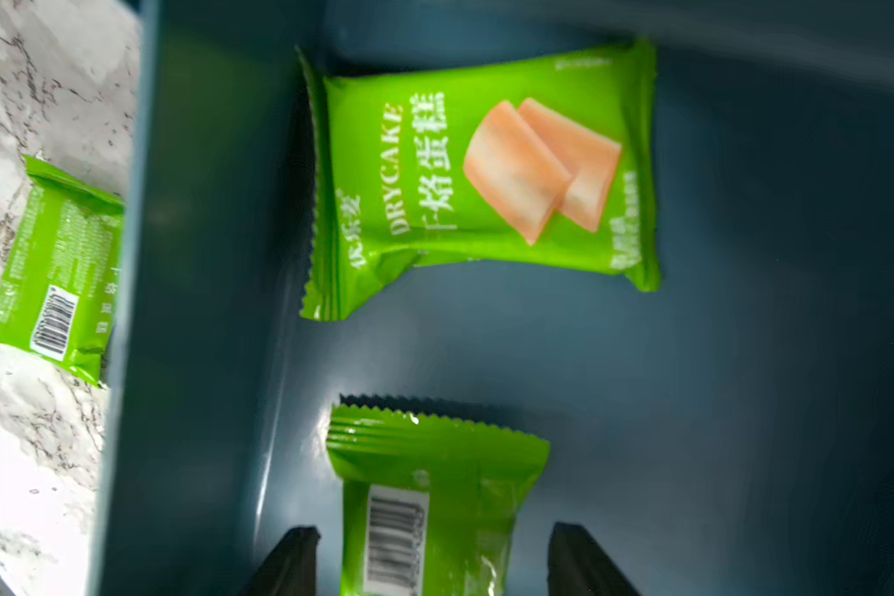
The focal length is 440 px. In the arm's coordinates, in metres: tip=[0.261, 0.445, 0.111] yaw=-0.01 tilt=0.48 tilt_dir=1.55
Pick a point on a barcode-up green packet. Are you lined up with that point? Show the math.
Barcode-up green packet: at (423, 548)
Where the gripper would land: (424, 535)
Error right in the picture ≈ 0.000 m
Error up in the picture ≈ -0.003 m
Picture right, in the arm's axes = (cos(yaw), sin(yaw)) = (cos(-0.01), sin(-0.01)) = (1.000, -0.010)
Picture up, in the arm's axes = (-sin(yaw), cos(yaw)) = (0.010, 1.000)
Move = error right · picture right + error up · picture up = 0.000 · (1.000, -0.010) + (-0.003) · (0.010, 1.000) = (0.000, -0.003) m
New position = tip + move = (0.261, 0.445) + (0.000, -0.003) = (0.261, 0.442) m
Distance to move = √(0.000² + (-0.003)²) = 0.003 m
Lined up (within 0.02 m)? 0.003 < 0.02, so yes
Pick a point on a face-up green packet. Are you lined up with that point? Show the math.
Face-up green packet: at (485, 168)
Where the gripper would land: (424, 535)
Error right in the picture ≈ 0.012 m
Error up in the picture ≈ 0.078 m
Picture right, in the arm's axes = (cos(yaw), sin(yaw)) = (cos(-0.01), sin(-0.01)) = (1.000, -0.010)
Picture up, in the arm's axes = (-sin(yaw), cos(yaw)) = (0.010, 1.000)
Move = error right · picture right + error up · picture up = 0.012 · (1.000, -0.010) + 0.078 · (0.010, 1.000) = (0.013, 0.078) m
New position = tip + move = (0.261, 0.445) + (0.013, 0.078) = (0.274, 0.523) m
Distance to move = √(0.013² + 0.078²) = 0.079 m
Lined up (within 0.02 m)? 0.079 ≥ 0.02, so no
